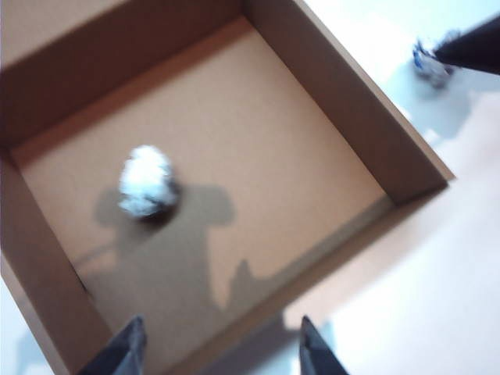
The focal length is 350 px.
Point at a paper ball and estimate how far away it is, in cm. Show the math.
Position in the image: (146, 181)
Opposite edges: (136, 147), (151, 214)
Span in pixels = √((151 - 136)² + (214 - 147)²) = 69 px
True span ≈ 4.3 cm
Depth = focal length × true span / span in pixels = 350 × 4.3 / 69 = 21.8 cm
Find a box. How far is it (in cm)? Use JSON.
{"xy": [292, 154], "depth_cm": 24.5}
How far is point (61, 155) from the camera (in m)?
0.24
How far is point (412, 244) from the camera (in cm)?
23.5
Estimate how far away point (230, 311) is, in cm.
22.2
